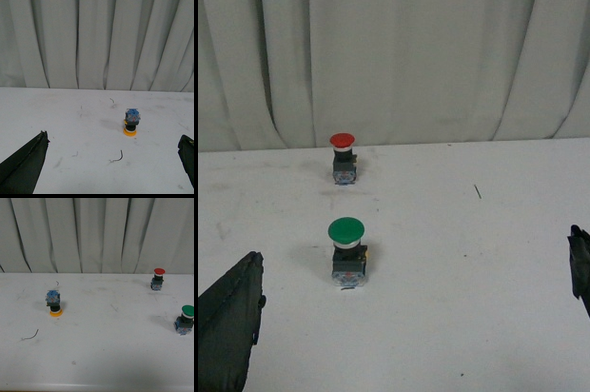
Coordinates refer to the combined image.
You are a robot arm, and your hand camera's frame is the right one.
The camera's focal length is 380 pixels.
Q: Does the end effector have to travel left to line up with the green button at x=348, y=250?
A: Yes
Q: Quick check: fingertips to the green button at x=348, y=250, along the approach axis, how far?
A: About 223 millimetres, forward only.
